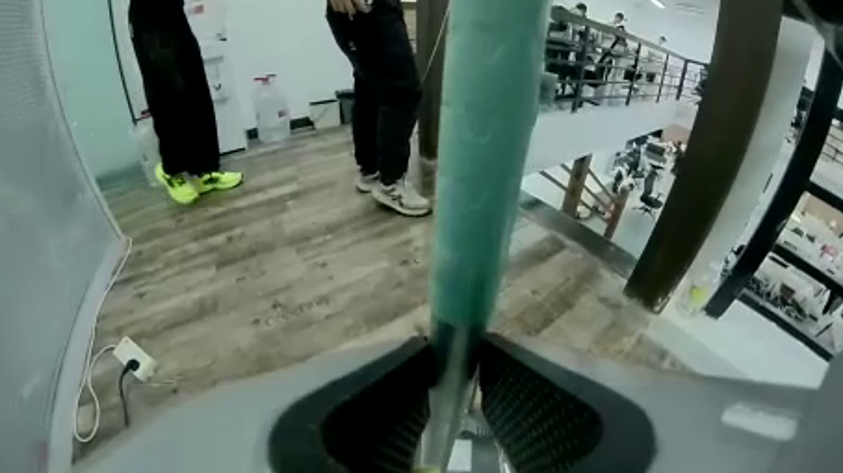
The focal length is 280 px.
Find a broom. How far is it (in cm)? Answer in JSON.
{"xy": [483, 104], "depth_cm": 6.5}
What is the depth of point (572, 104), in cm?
280.6
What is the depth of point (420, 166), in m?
1.759
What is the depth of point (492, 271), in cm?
8.4
